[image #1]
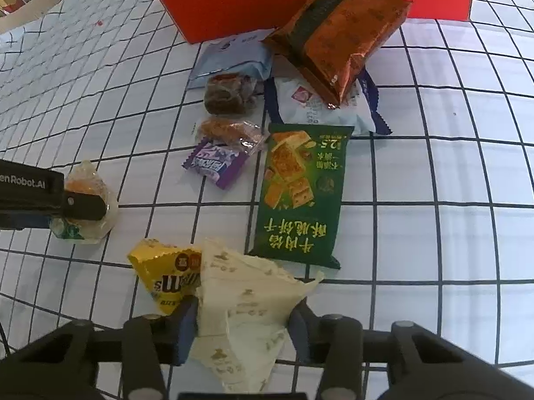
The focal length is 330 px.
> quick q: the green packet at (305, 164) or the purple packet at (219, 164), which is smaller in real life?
purple packet
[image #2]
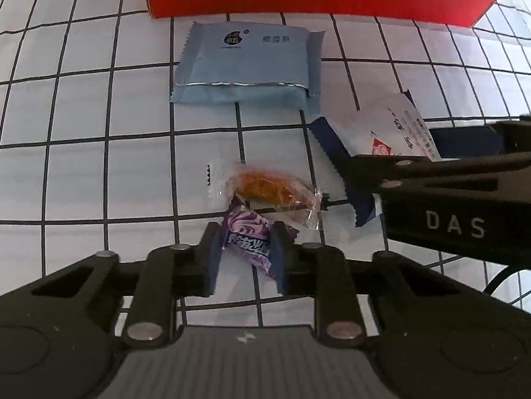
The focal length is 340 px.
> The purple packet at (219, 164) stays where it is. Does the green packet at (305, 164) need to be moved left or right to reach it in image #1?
left
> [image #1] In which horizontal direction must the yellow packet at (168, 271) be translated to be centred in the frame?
right
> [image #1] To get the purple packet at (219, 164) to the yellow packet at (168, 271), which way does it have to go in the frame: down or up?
down
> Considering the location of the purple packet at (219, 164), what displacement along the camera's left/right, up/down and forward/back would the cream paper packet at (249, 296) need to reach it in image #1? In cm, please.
left: 1.8; up: 6.8; forward: 9.1
